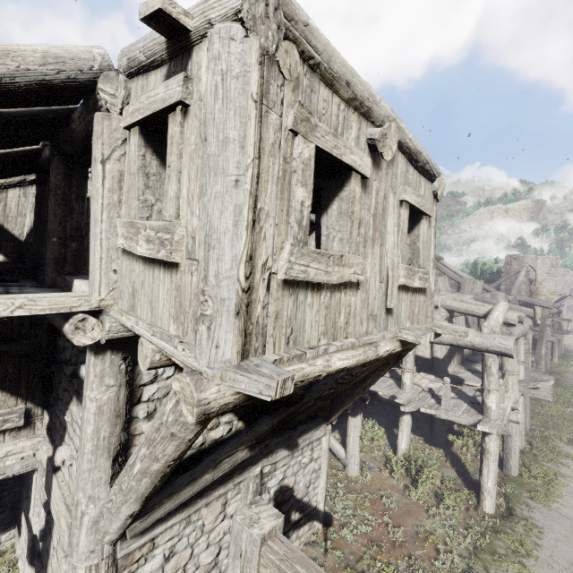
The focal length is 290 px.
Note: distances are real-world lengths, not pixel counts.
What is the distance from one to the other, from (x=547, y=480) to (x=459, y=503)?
368 cm

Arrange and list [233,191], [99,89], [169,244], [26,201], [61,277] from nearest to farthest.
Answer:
1. [233,191]
2. [169,244]
3. [99,89]
4. [61,277]
5. [26,201]

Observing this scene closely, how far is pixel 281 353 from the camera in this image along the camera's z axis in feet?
8.10

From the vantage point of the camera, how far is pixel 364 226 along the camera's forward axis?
3365mm

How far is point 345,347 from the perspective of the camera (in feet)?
10.0

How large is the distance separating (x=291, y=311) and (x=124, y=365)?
7.70ft

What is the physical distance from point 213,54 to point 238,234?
50.1 inches

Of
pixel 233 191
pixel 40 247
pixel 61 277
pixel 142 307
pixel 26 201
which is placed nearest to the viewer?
pixel 233 191

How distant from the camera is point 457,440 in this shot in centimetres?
1118

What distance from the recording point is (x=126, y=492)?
2.84 meters

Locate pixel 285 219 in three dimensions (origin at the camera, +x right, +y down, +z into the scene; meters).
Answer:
(-0.01, -0.57, 2.43)

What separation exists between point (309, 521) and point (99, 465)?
5.66m

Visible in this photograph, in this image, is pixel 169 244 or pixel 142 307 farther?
pixel 142 307

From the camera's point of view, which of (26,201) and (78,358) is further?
(26,201)

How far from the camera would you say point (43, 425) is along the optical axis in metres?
5.10

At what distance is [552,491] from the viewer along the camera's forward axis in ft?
28.6

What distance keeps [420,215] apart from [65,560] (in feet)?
23.6

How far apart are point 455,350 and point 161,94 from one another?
13836 millimetres

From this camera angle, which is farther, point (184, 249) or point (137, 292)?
point (137, 292)

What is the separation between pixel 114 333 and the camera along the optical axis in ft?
10.4

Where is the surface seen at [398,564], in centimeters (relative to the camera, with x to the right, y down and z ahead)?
(254, 628, 648)

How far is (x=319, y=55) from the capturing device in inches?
98.4

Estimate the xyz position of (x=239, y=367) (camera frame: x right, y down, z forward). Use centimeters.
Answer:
(-33, 57, 201)
